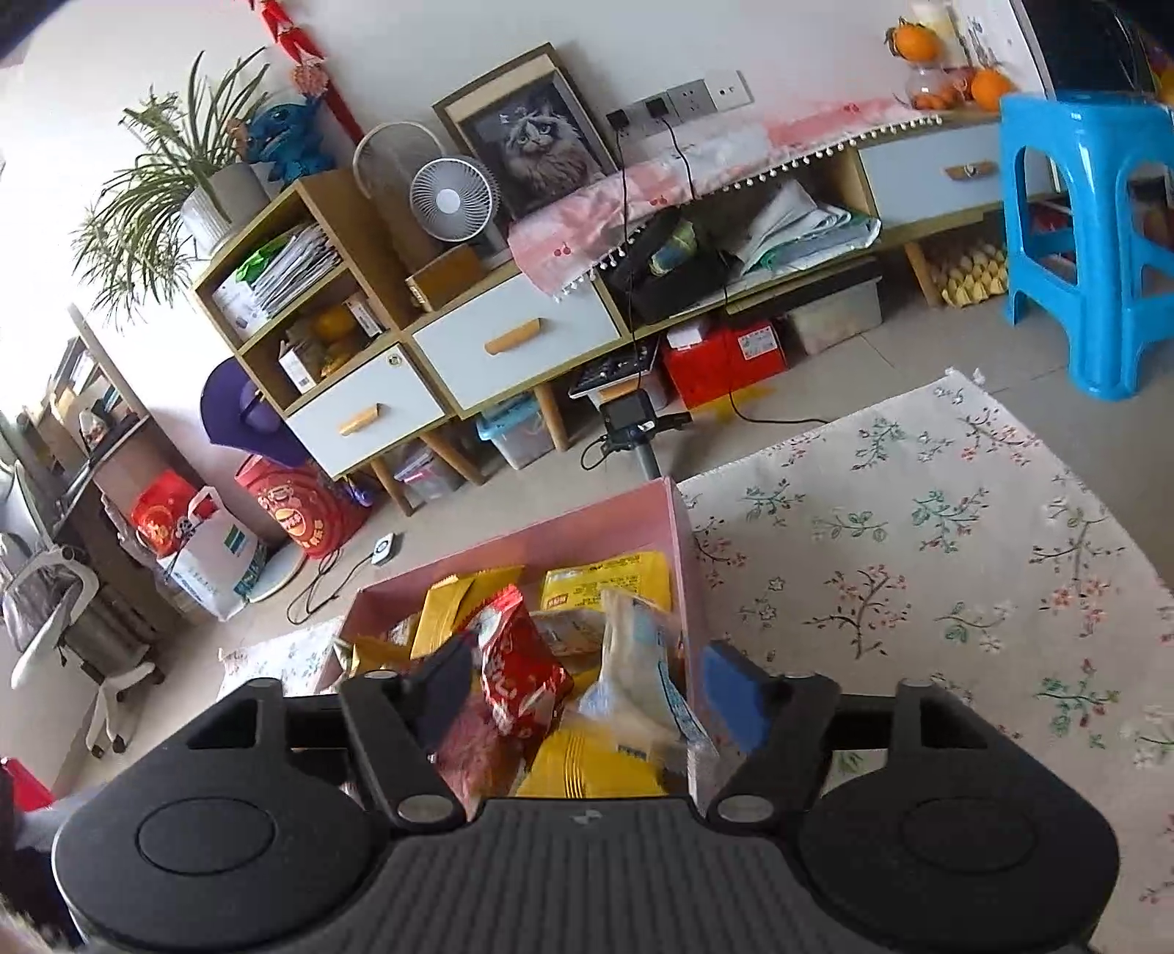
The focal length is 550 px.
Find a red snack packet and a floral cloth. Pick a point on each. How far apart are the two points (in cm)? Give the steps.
Red snack packet: at (523, 680), depth ≈ 21.6 cm
Floral cloth: at (915, 538), depth ≈ 24.9 cm
Gap in the image plane ≈ 20.5 cm
Depth gap = 24.9 − 21.6 = 3.3 cm
Straight-line distance = √(gap in the image plane² + depth gap²) = √(20.5² + 3.3²) = 20.8 cm
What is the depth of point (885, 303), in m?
1.004
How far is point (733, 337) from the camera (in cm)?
97.5
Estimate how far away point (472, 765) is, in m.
0.199
